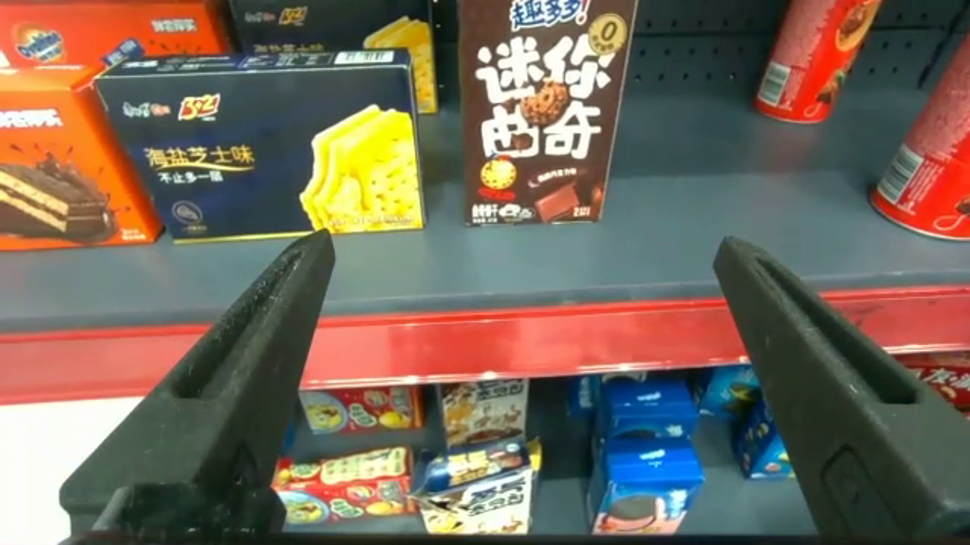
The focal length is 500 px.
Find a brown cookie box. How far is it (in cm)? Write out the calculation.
Pixel: (541, 105)
Edge pixels: (463, 112), (617, 112)
Size in the image = 617 - 463 = 154 px
True size: about 8.8 cm
Depth = focal length * true size / size in the image = 500 * 8.8 / 154 = 28.6 cm
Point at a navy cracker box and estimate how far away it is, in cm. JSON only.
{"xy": [259, 144], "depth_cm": 27.4}
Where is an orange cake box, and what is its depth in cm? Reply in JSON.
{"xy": [61, 159], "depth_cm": 27.2}
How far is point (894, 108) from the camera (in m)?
0.49
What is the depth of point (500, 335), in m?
0.28
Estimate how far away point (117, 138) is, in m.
0.28
